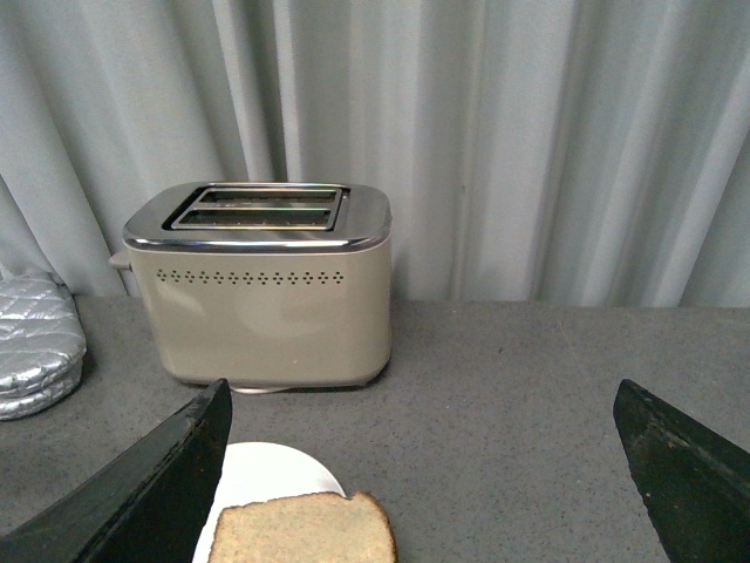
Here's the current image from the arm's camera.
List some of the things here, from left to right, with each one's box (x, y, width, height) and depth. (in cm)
1. white curtain: [0, 0, 750, 306], 57.4 cm
2. silver quilted object: [0, 273, 86, 147], 51.0 cm
3. beige toaster: [121, 182, 270, 209], 41.8 cm
4. white plate: [192, 442, 153, 121], 40.8 cm
5. bread slice: [209, 491, 188, 72], 34.3 cm

